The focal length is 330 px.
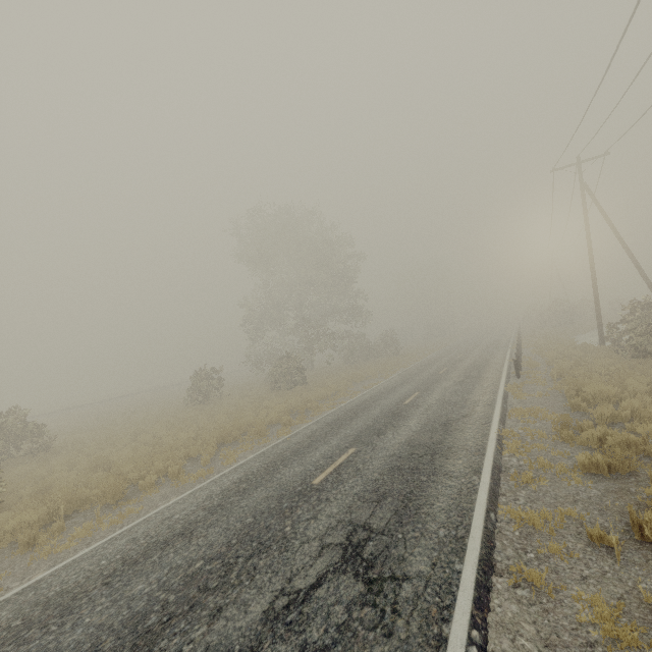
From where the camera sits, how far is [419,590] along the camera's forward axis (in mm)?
4270

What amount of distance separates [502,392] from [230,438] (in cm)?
1167

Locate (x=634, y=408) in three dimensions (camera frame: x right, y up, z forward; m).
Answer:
(8.82, -2.35, 9.33)

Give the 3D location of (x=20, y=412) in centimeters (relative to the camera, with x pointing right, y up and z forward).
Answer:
(-1587, -448, 1695)

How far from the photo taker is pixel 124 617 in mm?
4551

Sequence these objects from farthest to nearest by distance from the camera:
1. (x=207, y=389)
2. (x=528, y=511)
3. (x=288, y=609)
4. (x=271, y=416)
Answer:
(x=207, y=389), (x=271, y=416), (x=528, y=511), (x=288, y=609)

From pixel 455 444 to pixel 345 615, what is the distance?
5.86 m

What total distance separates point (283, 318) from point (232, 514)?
26295 millimetres

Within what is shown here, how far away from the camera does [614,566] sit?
4352 mm

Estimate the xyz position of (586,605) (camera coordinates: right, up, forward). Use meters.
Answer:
(3.05, -3.28, 3.83)

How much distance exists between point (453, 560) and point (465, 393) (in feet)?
34.6

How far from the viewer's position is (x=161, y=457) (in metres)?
11.6

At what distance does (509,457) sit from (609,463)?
6.22ft

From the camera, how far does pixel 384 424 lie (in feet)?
38.2

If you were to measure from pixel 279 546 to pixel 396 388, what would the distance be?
43.9ft

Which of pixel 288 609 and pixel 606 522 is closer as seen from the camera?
pixel 288 609

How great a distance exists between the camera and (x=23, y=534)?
7.70 meters

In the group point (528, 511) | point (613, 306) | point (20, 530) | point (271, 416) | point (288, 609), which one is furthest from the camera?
point (613, 306)

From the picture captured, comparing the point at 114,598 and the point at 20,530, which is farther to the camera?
the point at 20,530

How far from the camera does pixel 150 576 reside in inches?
212

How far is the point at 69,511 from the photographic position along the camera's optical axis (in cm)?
923

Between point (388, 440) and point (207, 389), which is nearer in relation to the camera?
point (388, 440)

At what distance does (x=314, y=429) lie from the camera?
1284 cm
